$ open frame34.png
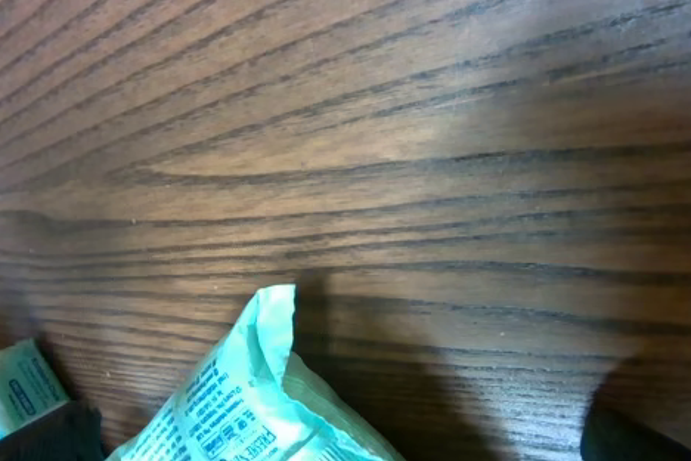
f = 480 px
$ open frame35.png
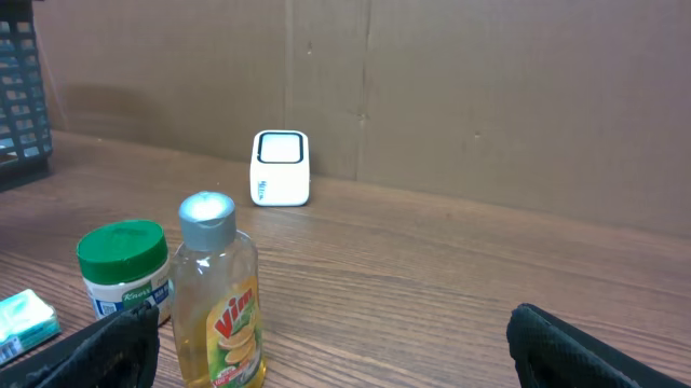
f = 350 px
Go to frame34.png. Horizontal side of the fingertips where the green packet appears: left
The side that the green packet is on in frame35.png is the left.
